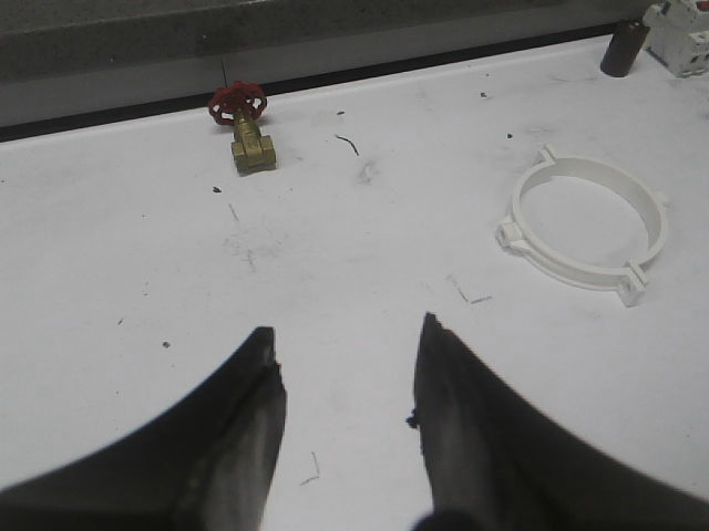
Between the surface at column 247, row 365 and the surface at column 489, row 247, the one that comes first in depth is the surface at column 247, row 365.
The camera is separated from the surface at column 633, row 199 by 457 mm.
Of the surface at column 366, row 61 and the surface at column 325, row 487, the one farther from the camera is the surface at column 366, row 61.
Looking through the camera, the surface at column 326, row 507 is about 302 mm away.
